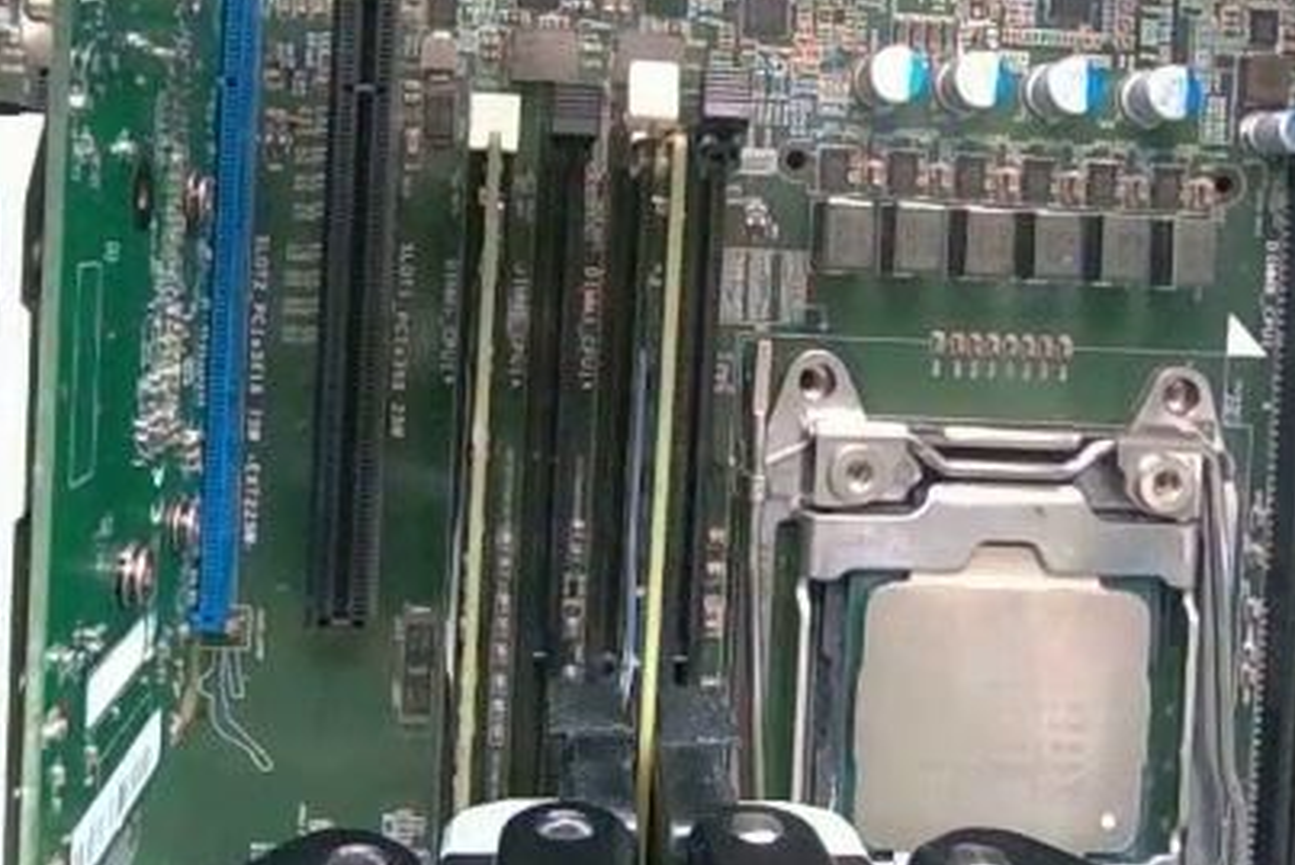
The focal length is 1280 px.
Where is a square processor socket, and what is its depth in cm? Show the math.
Pixel: (1007, 686)
Edges: (856, 697), (1149, 702)
Span in the image = √((1149 - 856)² + (702 - 697)²) = 293 px
Actual span ≈ 4.4 cm
Depth = focal length · actual span / span in the image = 1280 · 4.4 / 293 = 19.2 cm
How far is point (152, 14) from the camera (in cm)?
13.6
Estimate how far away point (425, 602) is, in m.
0.19
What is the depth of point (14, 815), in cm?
11.5
